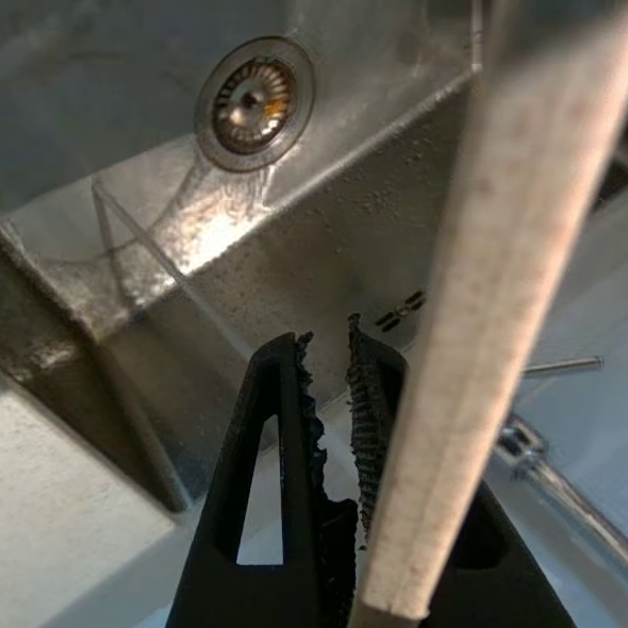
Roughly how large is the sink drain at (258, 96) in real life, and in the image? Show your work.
Actual size: about 11.3 cm
Opposite edges: (223, 168), (287, 40)
Apparent size = sqrt((287 - 223)^2 + (168 - 40)^2) = 143 px
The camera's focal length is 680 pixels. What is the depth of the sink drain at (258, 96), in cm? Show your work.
Depth = focal length * actual size / apparent size = 680 * 11.3 / 143 = 53.7 cm
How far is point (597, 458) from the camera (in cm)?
59.7
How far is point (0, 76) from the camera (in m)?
0.428
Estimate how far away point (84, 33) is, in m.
0.442
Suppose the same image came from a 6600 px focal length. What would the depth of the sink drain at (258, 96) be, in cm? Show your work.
Depth = focal length * actual size / apparent size = 6600 * 11.3 / 143 = 521.5 cm
